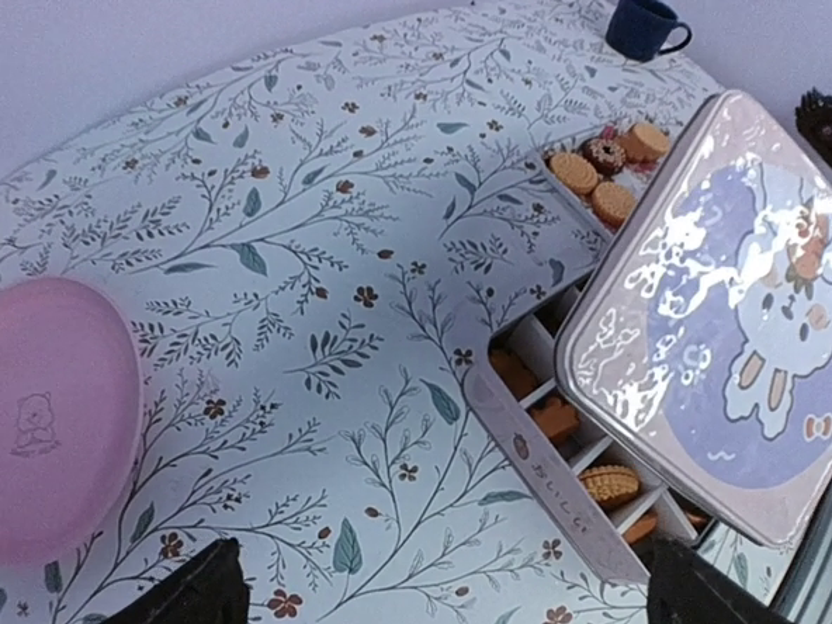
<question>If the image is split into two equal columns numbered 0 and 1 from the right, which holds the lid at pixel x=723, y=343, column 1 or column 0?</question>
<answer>column 0</answer>
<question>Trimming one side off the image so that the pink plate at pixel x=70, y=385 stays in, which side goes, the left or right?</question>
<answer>right</answer>
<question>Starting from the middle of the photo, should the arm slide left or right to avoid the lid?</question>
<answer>left</answer>
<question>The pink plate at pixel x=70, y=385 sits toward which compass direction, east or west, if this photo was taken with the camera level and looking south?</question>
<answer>east</answer>
